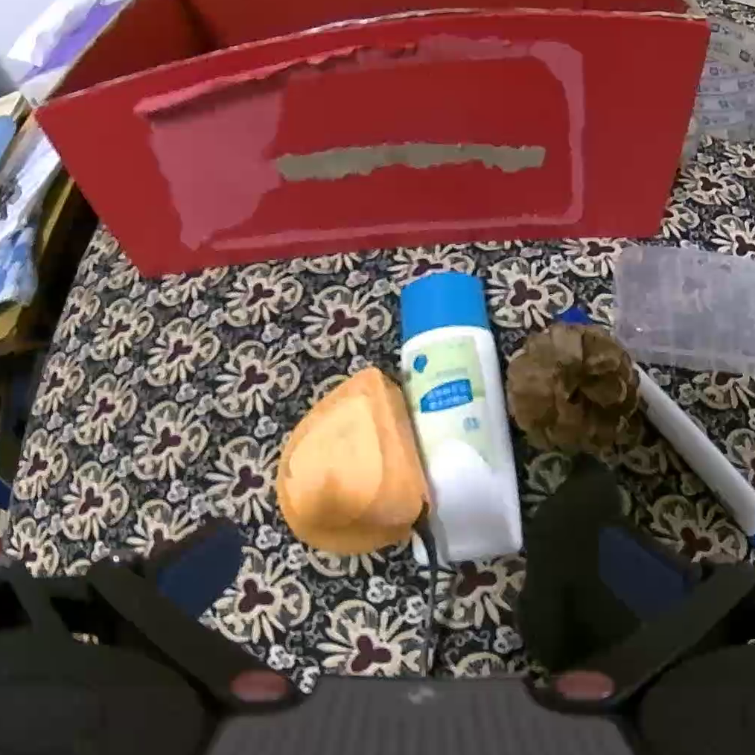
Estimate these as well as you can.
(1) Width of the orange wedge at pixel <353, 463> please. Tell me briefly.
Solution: Looks like 5.7 centimetres.
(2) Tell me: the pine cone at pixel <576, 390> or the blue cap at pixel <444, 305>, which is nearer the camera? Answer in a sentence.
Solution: The pine cone sits closer.
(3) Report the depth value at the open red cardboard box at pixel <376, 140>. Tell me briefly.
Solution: Somewhere near 21.4 centimetres.
